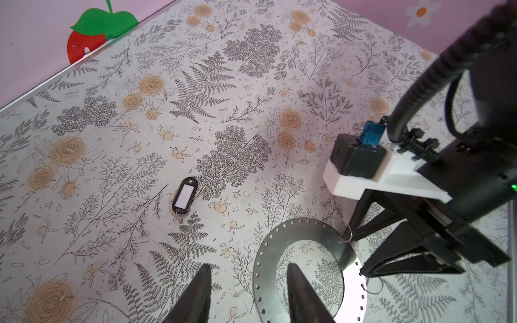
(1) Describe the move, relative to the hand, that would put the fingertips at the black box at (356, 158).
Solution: 0.085 metres to the right / 0.031 metres up / 0.068 metres forward
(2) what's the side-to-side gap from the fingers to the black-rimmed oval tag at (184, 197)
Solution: 0.085 metres to the left
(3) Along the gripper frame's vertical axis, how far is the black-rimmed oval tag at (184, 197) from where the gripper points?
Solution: 0.049 metres down
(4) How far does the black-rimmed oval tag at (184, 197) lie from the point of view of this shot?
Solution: 0.236 metres
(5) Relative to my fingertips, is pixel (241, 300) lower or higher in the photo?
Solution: lower
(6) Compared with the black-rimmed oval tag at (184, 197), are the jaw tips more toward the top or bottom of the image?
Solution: bottom
